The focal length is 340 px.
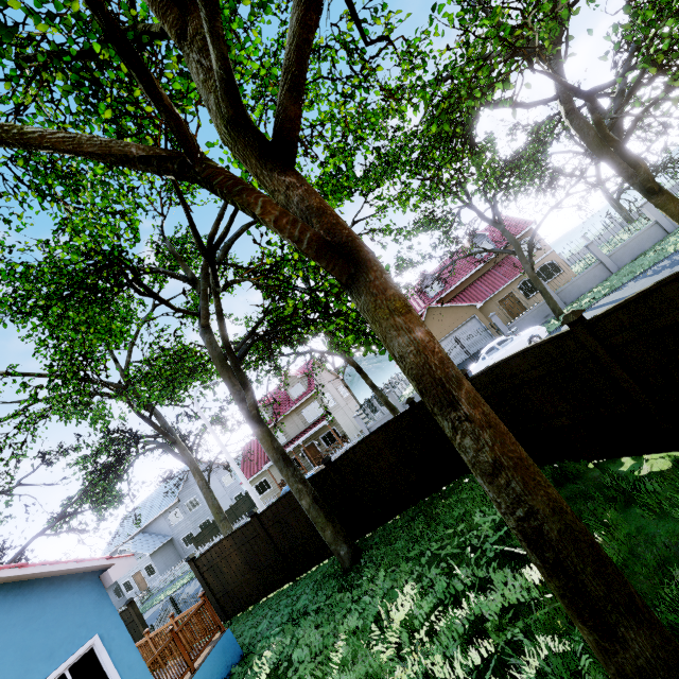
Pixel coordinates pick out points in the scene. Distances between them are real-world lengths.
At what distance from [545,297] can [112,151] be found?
75.2 ft

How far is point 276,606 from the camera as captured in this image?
10.2m

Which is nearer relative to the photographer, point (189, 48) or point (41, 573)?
point (189, 48)

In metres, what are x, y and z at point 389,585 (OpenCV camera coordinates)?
(1.04, 5.04, 6.97)

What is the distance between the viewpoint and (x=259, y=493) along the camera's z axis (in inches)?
1409

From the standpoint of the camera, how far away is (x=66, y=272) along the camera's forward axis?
852 centimetres

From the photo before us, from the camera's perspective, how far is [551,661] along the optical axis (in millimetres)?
3590

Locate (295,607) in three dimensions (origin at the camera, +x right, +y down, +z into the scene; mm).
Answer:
(-1197, 7280, 9227)

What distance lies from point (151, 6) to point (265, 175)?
7.63 feet

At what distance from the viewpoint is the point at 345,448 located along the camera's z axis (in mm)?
27391

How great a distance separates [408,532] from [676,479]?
569 centimetres

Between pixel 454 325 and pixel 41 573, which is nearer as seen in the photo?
pixel 41 573

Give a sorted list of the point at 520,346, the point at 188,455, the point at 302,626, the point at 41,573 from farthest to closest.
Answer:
the point at 188,455 → the point at 520,346 → the point at 302,626 → the point at 41,573

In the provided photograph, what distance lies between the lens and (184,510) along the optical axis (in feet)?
129

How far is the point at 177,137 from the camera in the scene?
9.66 ft

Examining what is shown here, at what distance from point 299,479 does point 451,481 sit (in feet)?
14.2

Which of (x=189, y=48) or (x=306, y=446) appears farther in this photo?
(x=306, y=446)

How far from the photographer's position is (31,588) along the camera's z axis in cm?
652

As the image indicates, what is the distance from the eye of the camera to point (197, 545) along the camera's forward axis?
32.1m

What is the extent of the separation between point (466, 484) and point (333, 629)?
15.4ft

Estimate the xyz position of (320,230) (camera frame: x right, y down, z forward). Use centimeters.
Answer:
(-18, -108, 337)

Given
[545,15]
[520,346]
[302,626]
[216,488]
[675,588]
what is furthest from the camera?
[216,488]

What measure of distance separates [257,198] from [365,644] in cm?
707
